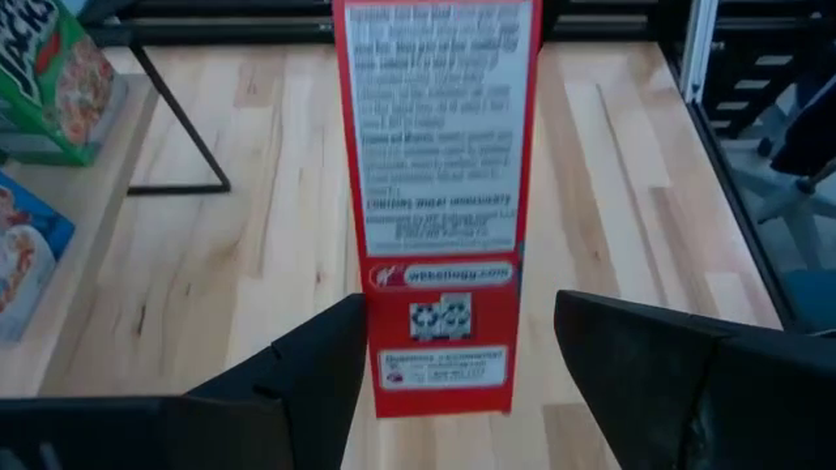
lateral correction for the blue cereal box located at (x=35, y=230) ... Left: 21.2 cm
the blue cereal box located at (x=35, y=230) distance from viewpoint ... 21.9 cm
